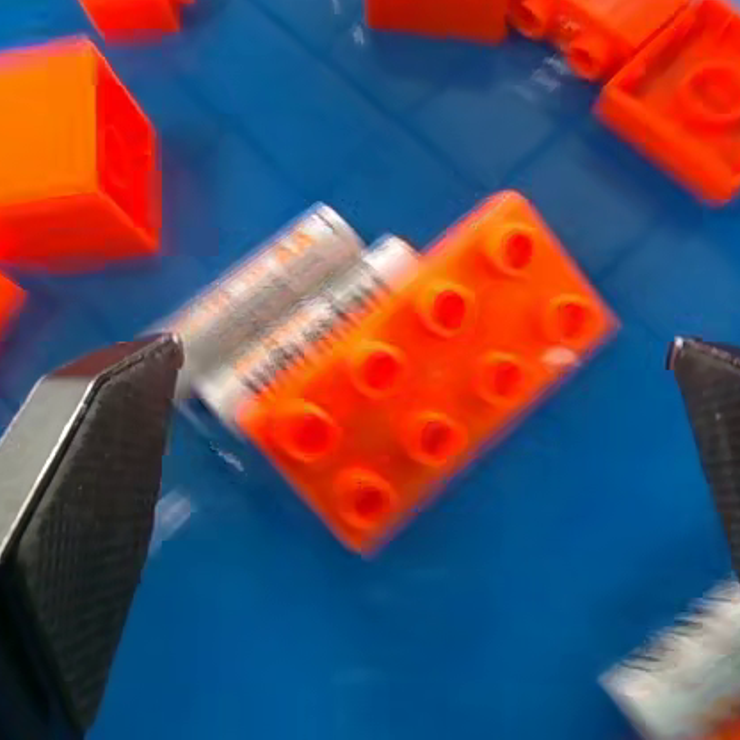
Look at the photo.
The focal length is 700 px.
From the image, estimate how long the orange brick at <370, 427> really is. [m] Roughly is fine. 0.06 metres
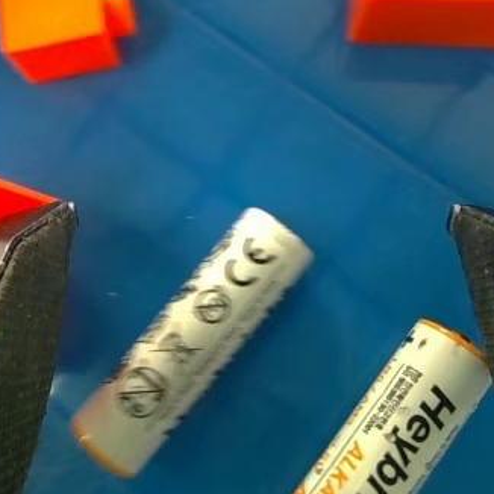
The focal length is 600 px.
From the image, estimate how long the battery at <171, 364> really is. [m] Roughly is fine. 0.05 metres
